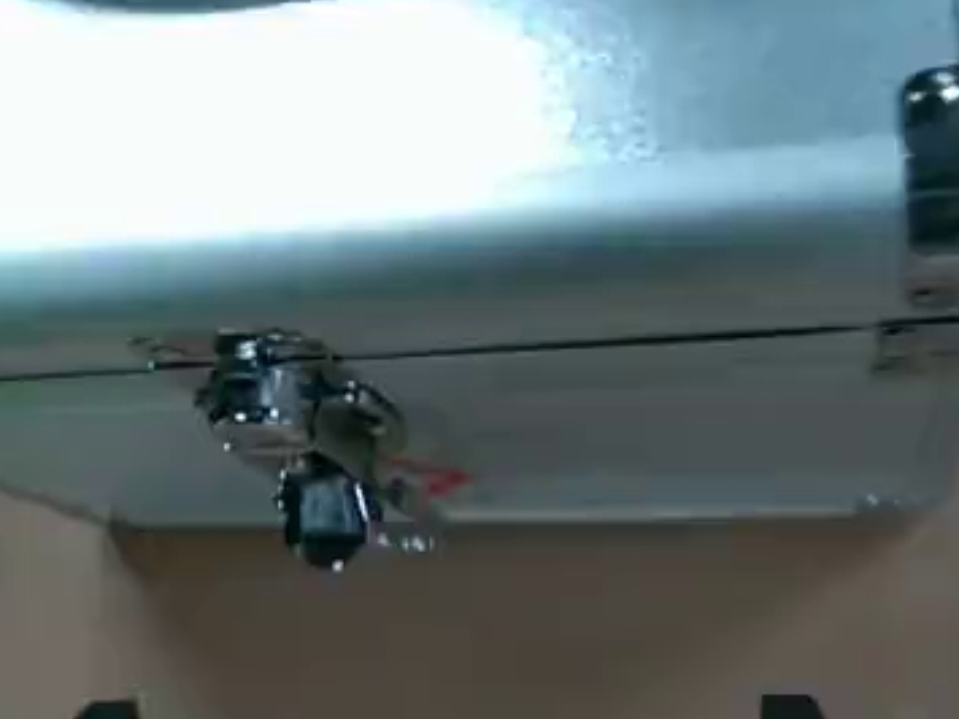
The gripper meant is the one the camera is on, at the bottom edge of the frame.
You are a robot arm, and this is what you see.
For alignment with the latch seen at (x=290, y=412), how should the TCP move across and up or down in its own frame? (in inches)
Left by 1.2 inches, up by 1.6 inches
Please report the distance between the lens and the latch seen at (x=290, y=412). (in inches)
6.9 inches
